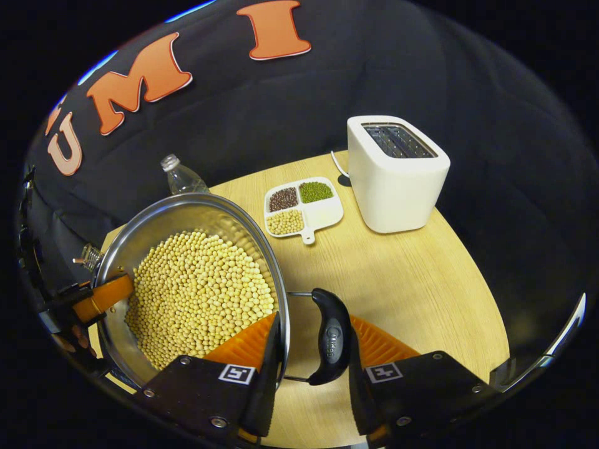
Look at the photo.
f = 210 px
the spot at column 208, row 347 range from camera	14 centimetres
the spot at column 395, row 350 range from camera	7 centimetres
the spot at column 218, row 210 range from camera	18 centimetres
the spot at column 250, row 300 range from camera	16 centimetres
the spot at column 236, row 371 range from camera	6 centimetres
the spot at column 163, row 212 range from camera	19 centimetres
